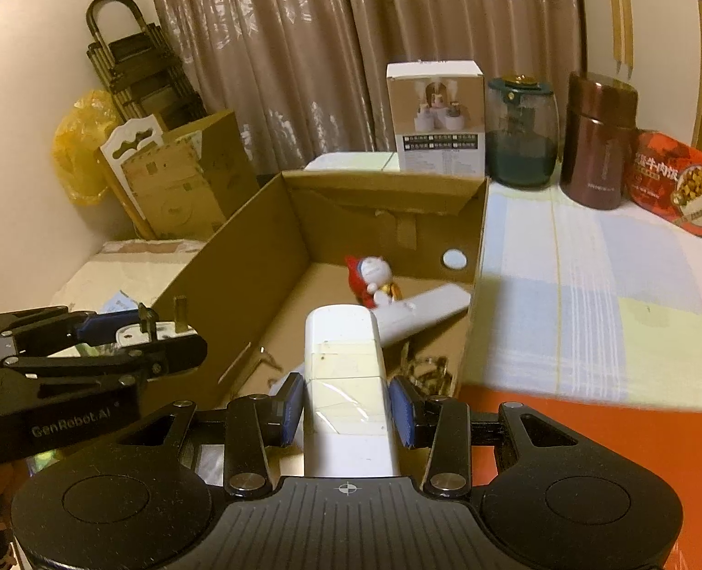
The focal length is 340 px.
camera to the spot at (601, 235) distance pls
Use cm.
37.3
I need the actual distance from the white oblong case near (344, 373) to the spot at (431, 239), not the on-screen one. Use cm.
22.4
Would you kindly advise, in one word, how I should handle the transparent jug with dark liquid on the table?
Carefully
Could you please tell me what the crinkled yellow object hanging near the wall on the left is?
It appears to be a yellow plastic bag.
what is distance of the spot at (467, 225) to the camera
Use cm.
30.6
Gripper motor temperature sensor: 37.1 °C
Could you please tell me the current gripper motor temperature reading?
37.1 °C
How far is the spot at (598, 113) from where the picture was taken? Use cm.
33.1
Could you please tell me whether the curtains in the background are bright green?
No, the curtains are a brownish colour.
